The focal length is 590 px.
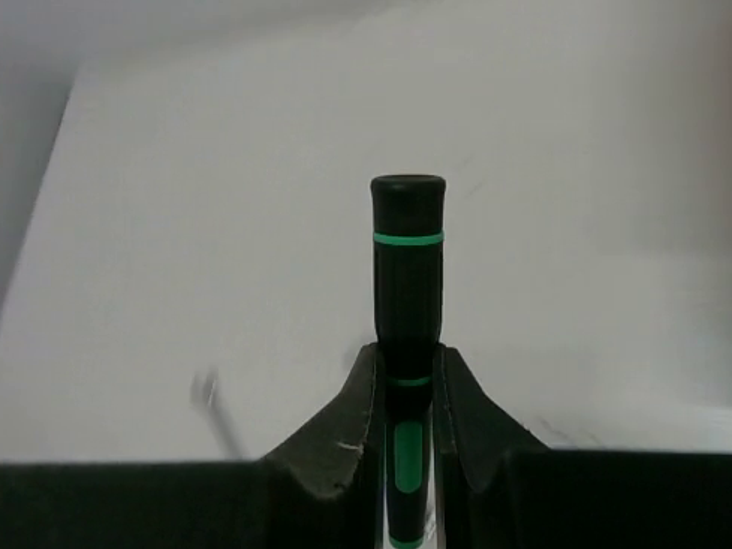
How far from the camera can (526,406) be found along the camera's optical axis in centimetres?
39.0

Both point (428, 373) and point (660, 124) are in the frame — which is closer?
point (428, 373)

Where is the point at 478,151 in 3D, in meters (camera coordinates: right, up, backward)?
(0.091, 0.099, -0.468)

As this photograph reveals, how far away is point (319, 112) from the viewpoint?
56.4 cm

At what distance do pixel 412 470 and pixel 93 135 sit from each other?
2.316ft

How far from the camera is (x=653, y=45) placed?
42.2 cm

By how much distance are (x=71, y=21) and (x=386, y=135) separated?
41.0cm

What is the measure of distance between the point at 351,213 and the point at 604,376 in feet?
0.81

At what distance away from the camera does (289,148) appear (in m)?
0.57

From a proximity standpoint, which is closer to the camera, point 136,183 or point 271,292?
point 271,292

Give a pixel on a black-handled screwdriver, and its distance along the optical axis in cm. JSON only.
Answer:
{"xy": [407, 256], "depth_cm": 12.9}

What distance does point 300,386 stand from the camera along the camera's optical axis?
0.48 meters

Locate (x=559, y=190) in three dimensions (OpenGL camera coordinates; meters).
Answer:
(0.143, 0.062, -0.425)

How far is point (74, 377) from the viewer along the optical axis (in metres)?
0.61

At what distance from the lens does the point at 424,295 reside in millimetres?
135

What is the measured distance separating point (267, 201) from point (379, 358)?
0.45 m

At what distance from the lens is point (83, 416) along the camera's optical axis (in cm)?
58.9

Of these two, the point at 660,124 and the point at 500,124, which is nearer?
the point at 660,124
